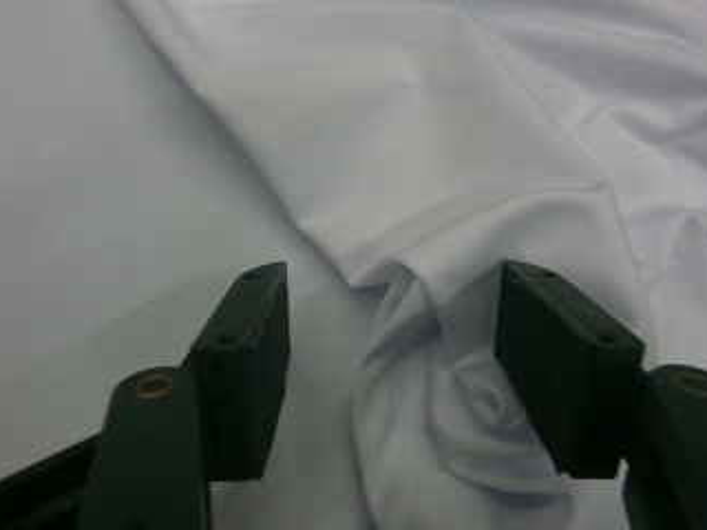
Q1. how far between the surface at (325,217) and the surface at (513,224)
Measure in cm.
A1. about 4.6 cm

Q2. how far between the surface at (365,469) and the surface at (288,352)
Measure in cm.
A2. about 2.7 cm

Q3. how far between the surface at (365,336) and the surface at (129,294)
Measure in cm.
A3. about 5.7 cm

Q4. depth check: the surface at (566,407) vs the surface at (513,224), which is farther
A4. the surface at (513,224)

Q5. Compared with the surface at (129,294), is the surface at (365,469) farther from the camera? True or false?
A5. false

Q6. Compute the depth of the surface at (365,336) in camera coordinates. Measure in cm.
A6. about 10.3 cm

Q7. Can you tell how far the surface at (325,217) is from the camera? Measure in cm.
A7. about 11.1 cm

